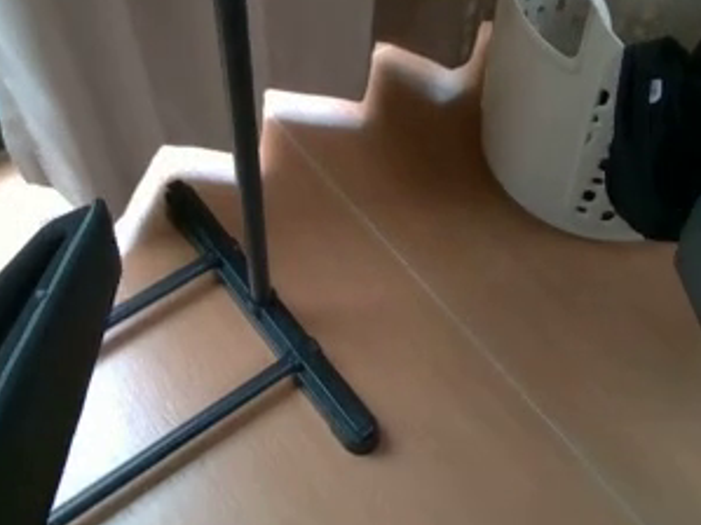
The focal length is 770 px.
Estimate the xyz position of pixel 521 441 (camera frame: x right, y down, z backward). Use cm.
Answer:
(17.8, 18.8, -81.0)

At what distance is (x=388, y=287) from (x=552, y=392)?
0.22 m

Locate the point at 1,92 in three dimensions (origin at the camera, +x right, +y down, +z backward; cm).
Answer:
(-35.3, -17.2, -76.7)

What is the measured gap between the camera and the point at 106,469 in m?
0.77

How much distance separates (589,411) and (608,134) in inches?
11.70

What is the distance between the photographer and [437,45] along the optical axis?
1.02 meters

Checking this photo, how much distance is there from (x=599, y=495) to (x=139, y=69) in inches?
25.79

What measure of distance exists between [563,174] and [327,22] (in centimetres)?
32.6

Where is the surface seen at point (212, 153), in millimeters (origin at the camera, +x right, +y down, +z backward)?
(-178, -139, -976)

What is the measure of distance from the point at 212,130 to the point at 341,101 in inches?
8.25

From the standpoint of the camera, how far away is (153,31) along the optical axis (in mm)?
786

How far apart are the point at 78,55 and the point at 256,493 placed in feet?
1.52

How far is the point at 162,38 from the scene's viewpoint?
0.80m

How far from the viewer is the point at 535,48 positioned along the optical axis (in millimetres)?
743

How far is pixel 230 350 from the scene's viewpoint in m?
0.85

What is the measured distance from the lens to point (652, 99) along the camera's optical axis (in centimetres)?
64.4

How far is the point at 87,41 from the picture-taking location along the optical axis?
733mm

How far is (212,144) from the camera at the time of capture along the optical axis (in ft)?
3.07
